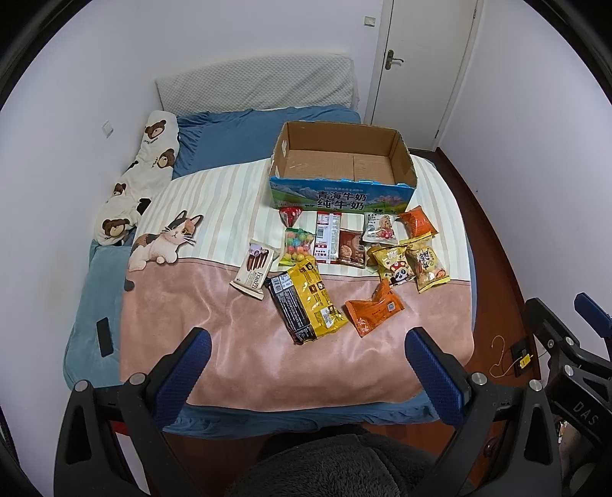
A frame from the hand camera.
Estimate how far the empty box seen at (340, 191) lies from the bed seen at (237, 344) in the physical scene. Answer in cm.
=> 38.1 centimetres.
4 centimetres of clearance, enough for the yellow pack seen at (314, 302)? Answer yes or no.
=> No.
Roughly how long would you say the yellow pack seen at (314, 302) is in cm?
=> 15.2 centimetres.
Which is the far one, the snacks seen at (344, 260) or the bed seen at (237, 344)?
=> The snacks.
